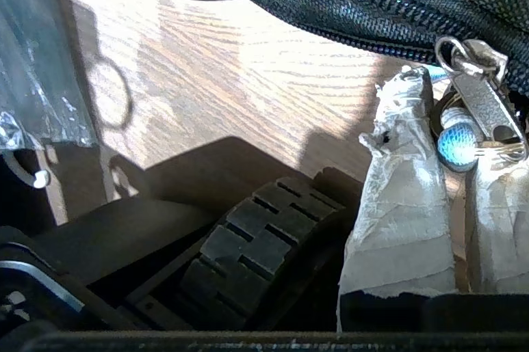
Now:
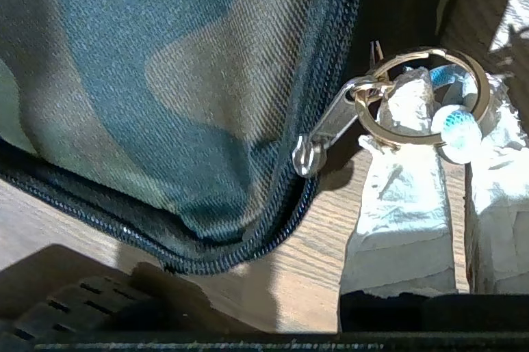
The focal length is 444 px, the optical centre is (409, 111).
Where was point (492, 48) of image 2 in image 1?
out of view
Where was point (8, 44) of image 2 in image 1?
out of view
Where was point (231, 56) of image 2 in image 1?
out of view
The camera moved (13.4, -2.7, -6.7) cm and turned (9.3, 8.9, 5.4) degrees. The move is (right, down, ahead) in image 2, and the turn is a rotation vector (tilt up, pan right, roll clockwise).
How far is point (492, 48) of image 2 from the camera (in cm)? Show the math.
In image 1: out of view, so can't triangulate
Depth by eye ≈ 27.2 cm
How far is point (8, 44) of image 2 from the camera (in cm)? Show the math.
In image 1: out of view, so can't triangulate
Depth by eye ≈ 15.1 cm
